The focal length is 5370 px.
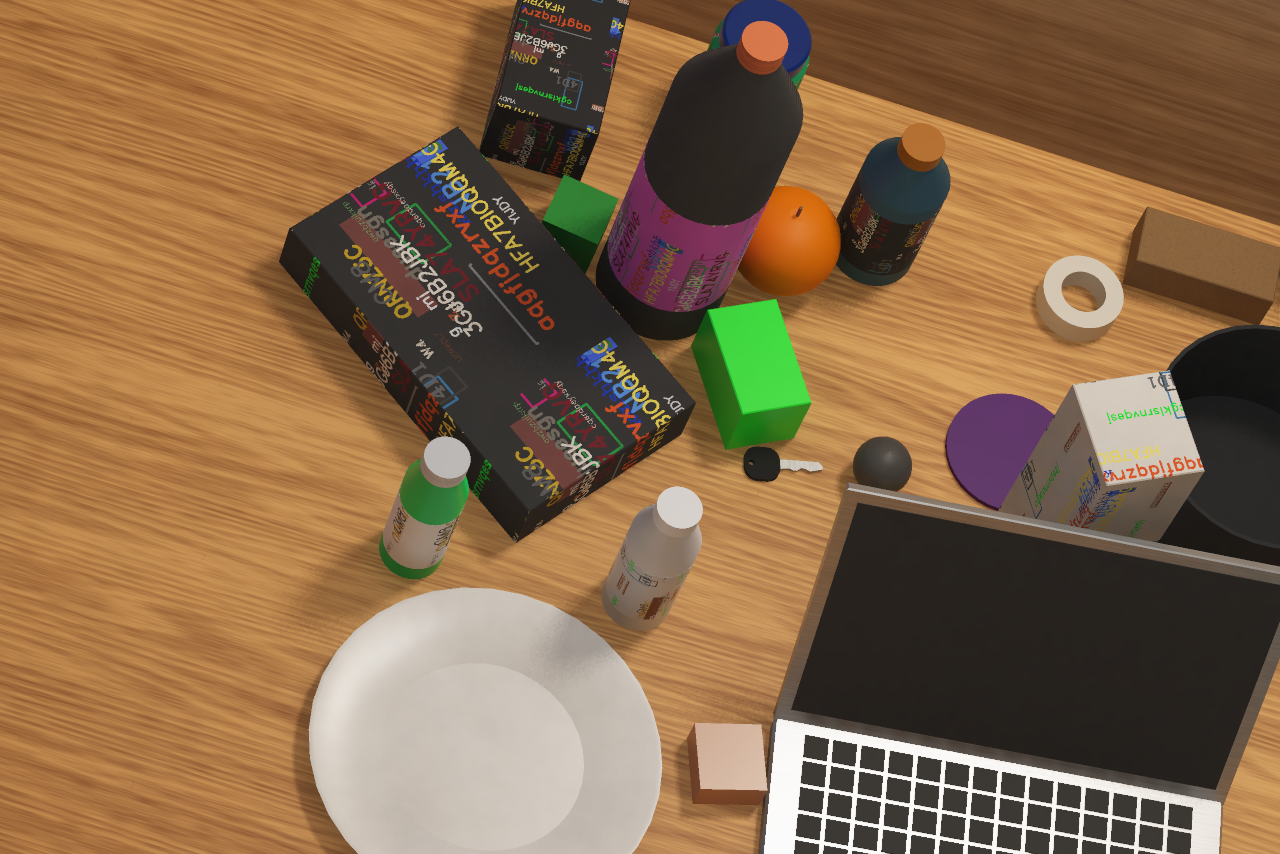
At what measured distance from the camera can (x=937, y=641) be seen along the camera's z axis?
3460 millimetres

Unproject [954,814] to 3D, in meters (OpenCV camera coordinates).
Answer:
(0.204, 0.252, 3.490)

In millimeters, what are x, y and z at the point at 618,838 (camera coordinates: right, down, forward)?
(-14, 263, 3428)

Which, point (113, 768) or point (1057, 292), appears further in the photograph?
point (1057, 292)

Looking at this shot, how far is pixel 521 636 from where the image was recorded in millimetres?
3485

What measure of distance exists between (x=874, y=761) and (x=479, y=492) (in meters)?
0.314

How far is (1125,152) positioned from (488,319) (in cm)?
77.0

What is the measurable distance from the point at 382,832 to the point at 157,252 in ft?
1.451

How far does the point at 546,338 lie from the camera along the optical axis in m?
3.554

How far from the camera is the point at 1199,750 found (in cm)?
351.2

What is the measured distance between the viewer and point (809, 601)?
344.9 centimetres

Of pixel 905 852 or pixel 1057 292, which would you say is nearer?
pixel 905 852

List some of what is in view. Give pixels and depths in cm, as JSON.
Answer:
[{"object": "box", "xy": [486, 331], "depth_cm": 354.7}]

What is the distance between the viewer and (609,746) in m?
3.462

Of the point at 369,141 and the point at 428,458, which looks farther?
the point at 369,141

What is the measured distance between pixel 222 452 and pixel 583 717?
0.295 meters

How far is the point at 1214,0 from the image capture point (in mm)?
3954

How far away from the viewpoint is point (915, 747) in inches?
138.08
